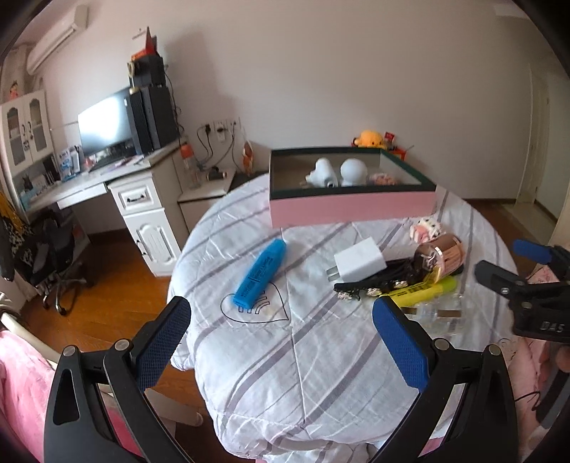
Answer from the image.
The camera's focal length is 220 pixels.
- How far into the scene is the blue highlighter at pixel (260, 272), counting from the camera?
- 23.5 cm.
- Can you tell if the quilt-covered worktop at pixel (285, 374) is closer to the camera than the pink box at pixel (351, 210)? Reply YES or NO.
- YES.
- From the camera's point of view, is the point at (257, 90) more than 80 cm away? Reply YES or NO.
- YES.
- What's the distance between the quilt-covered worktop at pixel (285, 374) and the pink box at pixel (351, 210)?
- 24.0 cm.
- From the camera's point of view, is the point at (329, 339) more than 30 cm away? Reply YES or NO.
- NO.
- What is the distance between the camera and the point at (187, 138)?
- 125.4 cm.
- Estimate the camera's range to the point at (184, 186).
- 118.6 cm.
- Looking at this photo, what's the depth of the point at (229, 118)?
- 122.2 cm.
